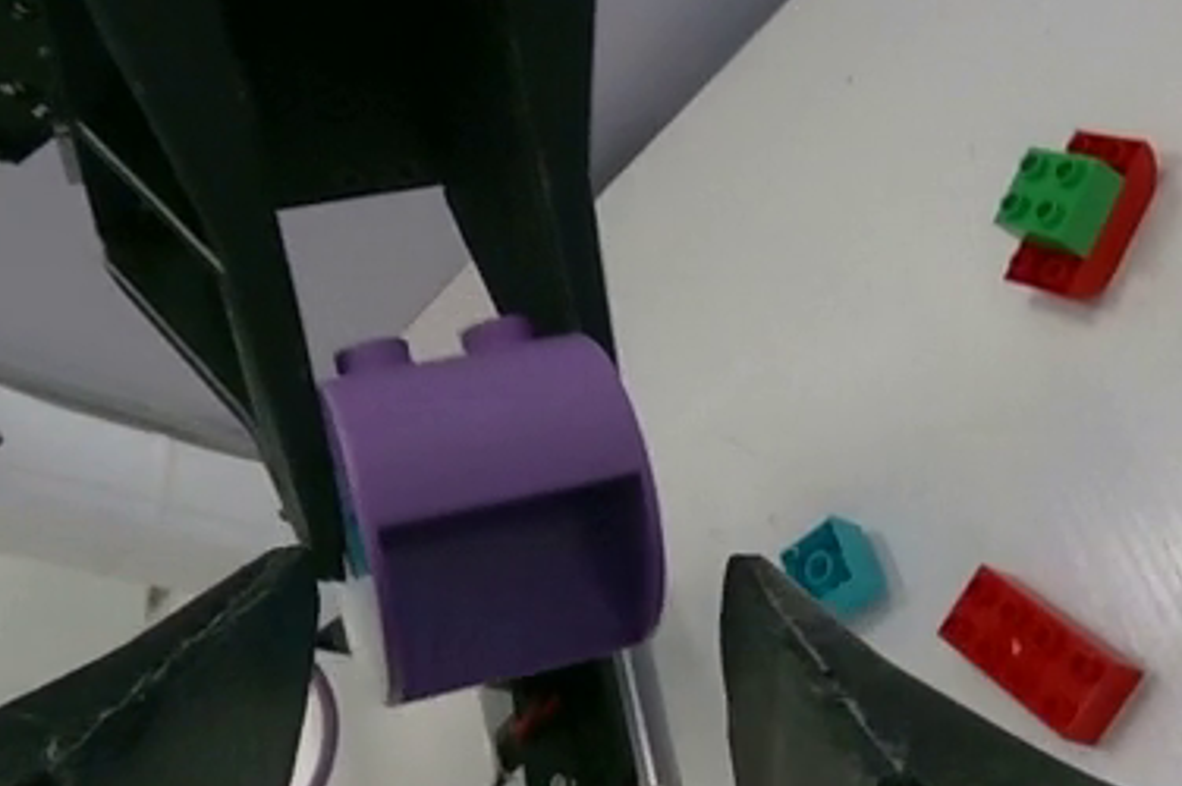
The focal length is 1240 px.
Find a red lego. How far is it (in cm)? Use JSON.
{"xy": [1026, 646], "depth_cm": 42.2}
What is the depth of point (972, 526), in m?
0.472
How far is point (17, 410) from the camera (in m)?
0.484
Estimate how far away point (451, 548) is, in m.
0.128
